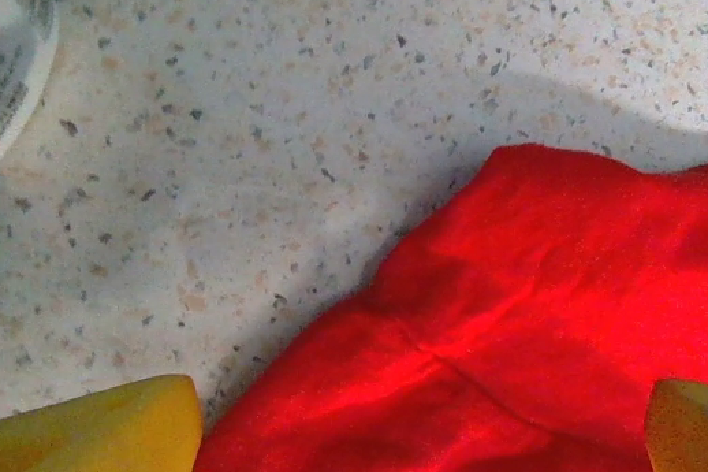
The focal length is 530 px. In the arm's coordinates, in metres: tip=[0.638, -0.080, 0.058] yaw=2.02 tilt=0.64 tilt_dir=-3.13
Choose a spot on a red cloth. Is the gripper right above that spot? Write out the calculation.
Red cloth: pixel (551, 323)
Going straight down, the gripper lands at: (383, 373)
Error right in the picture ≈ 0.043 m
Error up in the picture ≈ 0.010 m
Picture right, in the arm's axes = (cos(yaw), sin(yaw)) = (cos(2.02), sin(2.02)) = (-0.434, 0.901)
Picture up, in the arm's axes = (-sin(yaw), cos(yaw)) = (-0.901, -0.434)
Move = error right × picture right + error up × picture up = 0.043 × (-0.434, 0.901) + 0.010 × (-0.901, -0.434) = (-0.028, 0.034) m
Goal = tip + move = (0.638, -0.080) + (-0.028, 0.034) = (0.610, -0.046) m
Distance to move = √((-0.028)² + 0.034²) = 0.044 m
Lined up (within 0.02 m)? 0.044 ≥ 0.02, so no
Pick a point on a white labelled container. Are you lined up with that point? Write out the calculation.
White labelled container: pixel (4, 48)
Going straight down, the gripper lands at: (383, 373)
Error right in the picture ≈ -0.078 m
Error up in the picture ≈ 0.066 m
Picture right, in the arm's axes = (cos(yaw), sin(yaw)) = (cos(2.02), sin(2.02)) = (-0.434, 0.901)
Picture up, in the arm's axes = (-sin(yaw), cos(yaw)) = (-0.901, -0.434)
Move = error right × picture right + error up × picture up = -0.078 × (-0.434, 0.901) + 0.066 × (-0.901, -0.434) = (-0.026, -0.099) m
Goal = tip + move = (0.638, -0.080) + (-0.026, -0.099) = (0.612, -0.179) m
Distance to move = √((-0.026)² + (-0.099)²) = 0.102 m
Lined up (within 0.02 m)? 0.102 ≥ 0.02, so no
